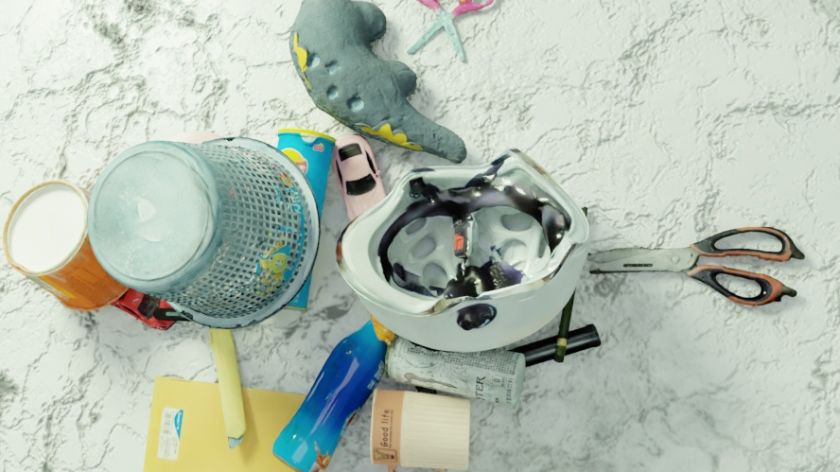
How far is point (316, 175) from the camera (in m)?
0.999
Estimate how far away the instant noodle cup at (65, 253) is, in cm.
105.7
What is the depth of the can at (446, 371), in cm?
96.1
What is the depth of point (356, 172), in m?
1.034
